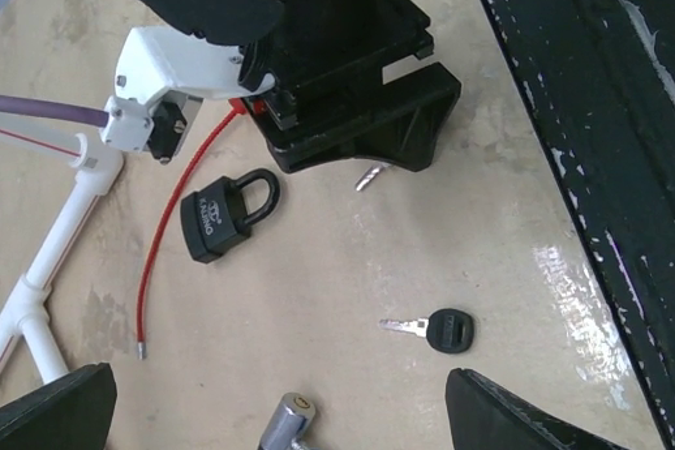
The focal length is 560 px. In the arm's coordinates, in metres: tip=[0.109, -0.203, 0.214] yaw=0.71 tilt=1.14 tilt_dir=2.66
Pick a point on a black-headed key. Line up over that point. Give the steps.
Black-headed key: at (447, 330)
Where the gripper would land: (520, 383)
Gap right in the picture ≈ -0.040 m
Gap up in the picture ≈ 0.030 m
Picture right, in the arm's axes = (cos(yaw), sin(yaw)) = (cos(0.71), sin(0.71)) = (0.758, 0.652)
Picture up, in the arm's axes = (-sin(yaw), cos(yaw)) = (-0.652, 0.758)
Move = gap right × picture right + gap up × picture up = -0.040 × (0.758, 0.652) + 0.030 × (-0.652, 0.758) = (-0.050, -0.003) m
Goal = tip + move = (0.109, -0.203) + (-0.050, -0.003) = (0.059, -0.206) m
Length of the move = √((-0.050)² + (-0.003)²) = 0.050 m
Lined up before the move (within 0.02 m)? 0.050 ≥ 0.02, so no
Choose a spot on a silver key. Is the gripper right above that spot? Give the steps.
Silver key: at (402, 325)
Where the gripper would land: (520, 383)
Gap right in the picture ≈ -0.072 m
Gap up in the picture ≈ 0.036 m
Picture right, in the arm's axes = (cos(yaw), sin(yaw)) = (cos(0.71), sin(0.71)) = (0.758, 0.652)
Picture up, in the arm's axes = (-sin(yaw), cos(yaw)) = (-0.652, 0.758)
Move = gap right × picture right + gap up × picture up = -0.072 × (0.758, 0.652) + 0.036 × (-0.652, 0.758) = (-0.078, -0.020) m
Goal = tip + move = (0.109, -0.203) + (-0.078, -0.020) = (0.031, -0.223) m
Length of the move = √((-0.078)² + (-0.020)²) = 0.081 m
Lined up (within 0.02 m)? 0.081 ≥ 0.02, so no
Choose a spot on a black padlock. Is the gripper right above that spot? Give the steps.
Black padlock: at (216, 221)
Where the gripper would land: (520, 383)
Gap right in the picture ≈ -0.214 m
Gap up in the picture ≈ 0.122 m
Picture right, in the arm's axes = (cos(yaw), sin(yaw)) = (cos(0.71), sin(0.71)) = (0.758, 0.652)
Picture up, in the arm's axes = (-sin(yaw), cos(yaw)) = (-0.652, 0.758)
Move = gap right × picture right + gap up × picture up = -0.214 × (0.758, 0.652) + 0.122 × (-0.652, 0.758) = (-0.242, -0.047) m
Goal = tip + move = (0.109, -0.203) + (-0.242, -0.047) = (-0.133, -0.250) m
Length of the move = √((-0.242)² + (-0.047)²) = 0.247 m
Lined up (within 0.02 m)? 0.247 ≥ 0.02, so no
